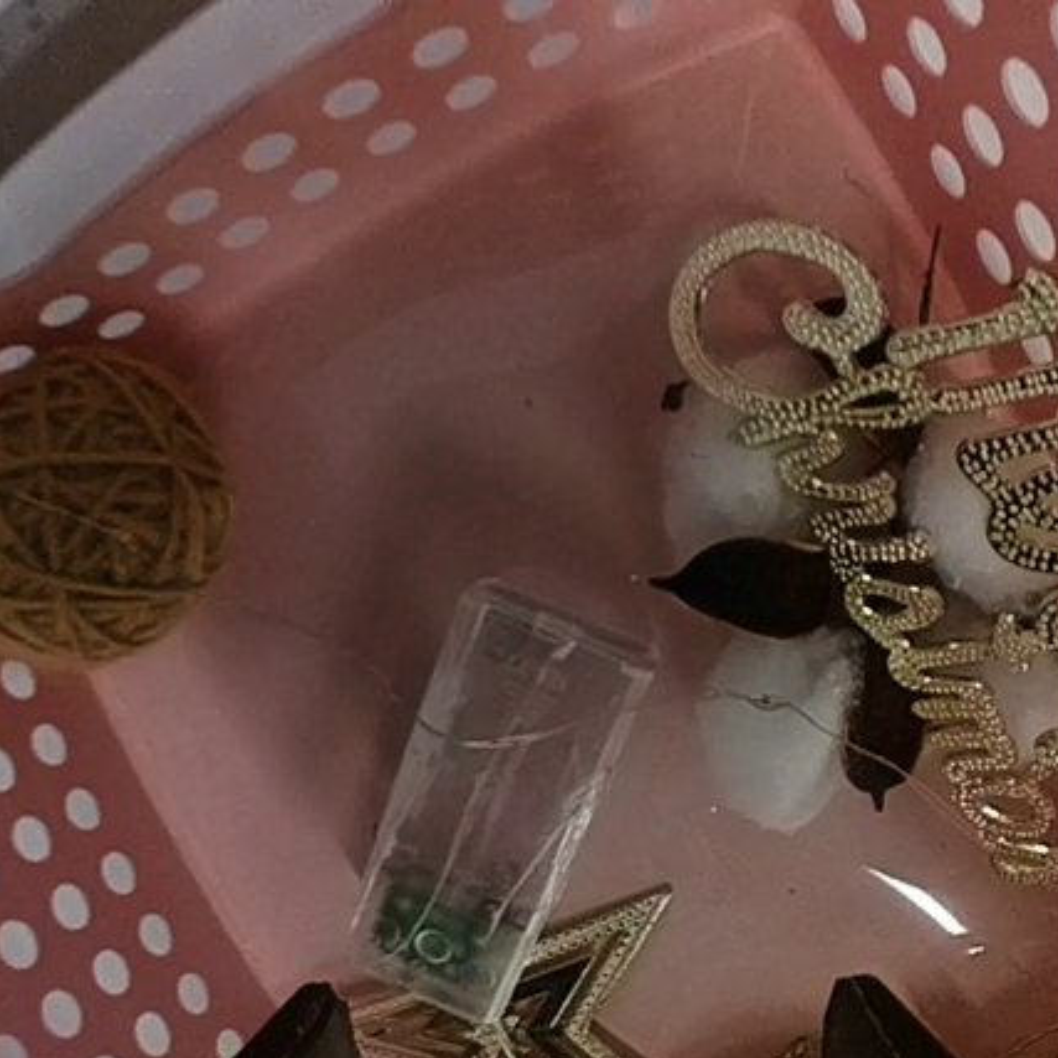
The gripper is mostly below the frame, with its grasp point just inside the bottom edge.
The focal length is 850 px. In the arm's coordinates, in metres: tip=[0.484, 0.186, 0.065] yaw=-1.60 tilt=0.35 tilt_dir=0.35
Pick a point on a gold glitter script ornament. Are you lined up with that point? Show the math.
Gold glitter script ornament: pixel (1049, 519)
Going straight down, the gripper lands at: (634, 832)
Offset right in the picture: about 0.059 m
Offset up in the picture: about 0.060 m
Picture right, in the arm's axes = (cos(yaw), sin(yaw)) = (cos(-1.60), sin(-1.60)) = (-0.029, -1.000)
Picture up, in the arm's axes = (-sin(yaw), cos(yaw)) = (1.000, -0.029)
Move = offset right * picture right + offset up * picture up = 0.059 * (-0.029, -1.000) + 0.060 * (1.000, -0.029) = (0.058, -0.061) m
Target = tip + move = (0.484, 0.186) + (0.058, -0.061) = (0.542, 0.125) m
Length of the move = sqrt(0.058^2 + (-0.061)^2) = 0.084 m
Lined up (within 0.02 m)? 0.084 >= 0.02, so no
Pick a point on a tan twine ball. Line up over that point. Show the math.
Tan twine ball: pixel (80, 496)
Going straight down, the gripper lands at: (634, 832)
Offset right in the picture: about -0.076 m
Offset up in the picture: about 0.065 m
Picture right, in the arm's axes = (cos(yaw), sin(yaw)) = (cos(-1.60), sin(-1.60)) = (-0.029, -1.000)
Picture up, in the arm's axes = (-sin(yaw), cos(yaw)) = (1.000, -0.029)
Move = offset right * picture right + offset up * picture up = -0.076 * (-0.029, -1.000) + 0.065 * (1.000, -0.029) = (0.067, 0.074) m
Target = tip + move = (0.484, 0.186) + (0.067, 0.074) = (0.551, 0.260) m
Length of the move = sqrt(0.067^2 + 0.074^2) = 0.100 m
Lined up before moving (within 0.02 m)? 0.100 >= 0.02, so no
